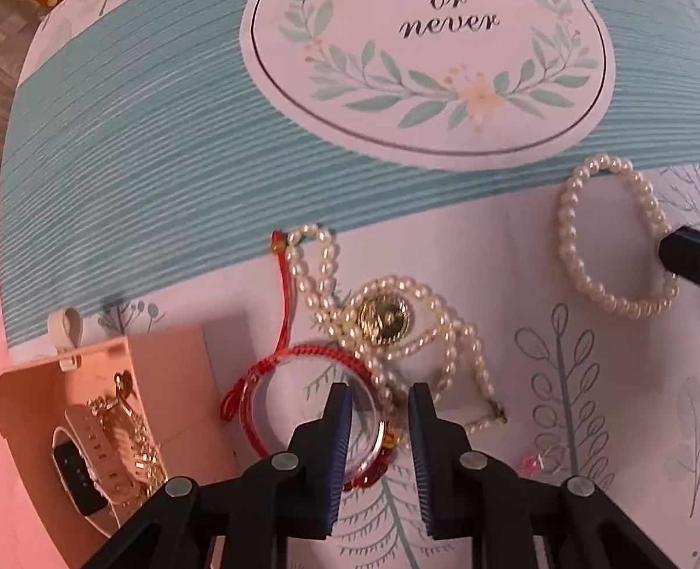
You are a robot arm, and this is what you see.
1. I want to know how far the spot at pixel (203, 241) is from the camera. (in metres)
About 0.146 metres.
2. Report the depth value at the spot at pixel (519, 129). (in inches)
Maybe 5.3 inches.
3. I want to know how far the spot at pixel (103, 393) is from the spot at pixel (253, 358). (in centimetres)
It comes to 9.2 centimetres.
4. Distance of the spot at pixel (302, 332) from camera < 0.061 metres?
No
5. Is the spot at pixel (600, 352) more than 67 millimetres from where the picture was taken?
Yes
